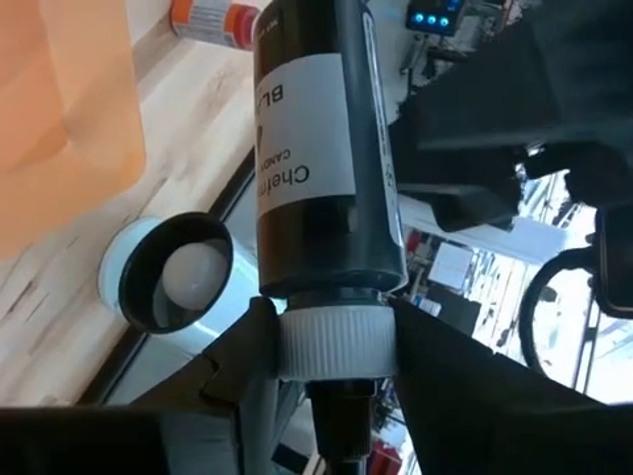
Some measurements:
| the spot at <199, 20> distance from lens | 364 mm |
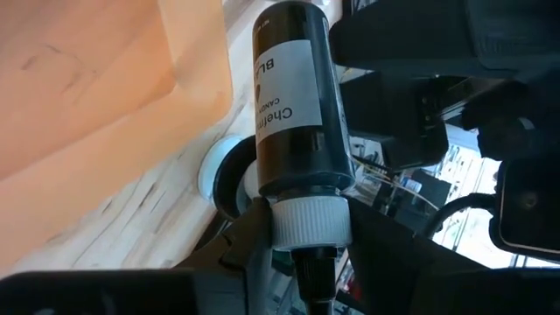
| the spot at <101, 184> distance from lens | 204 mm |
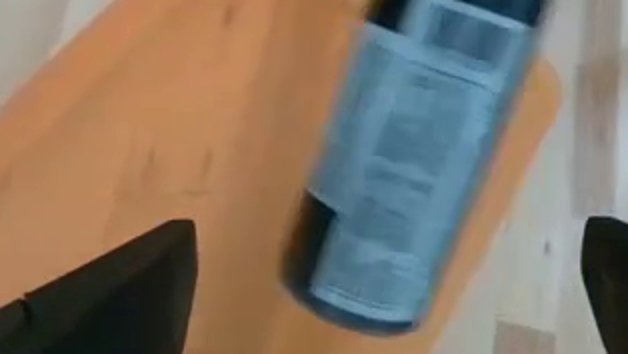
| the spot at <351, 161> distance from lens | 142 mm |
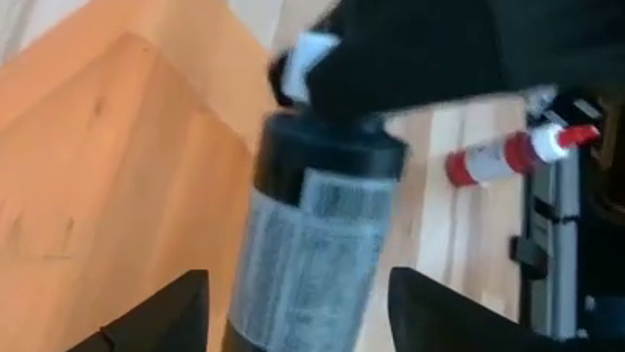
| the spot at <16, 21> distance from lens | 278 mm |
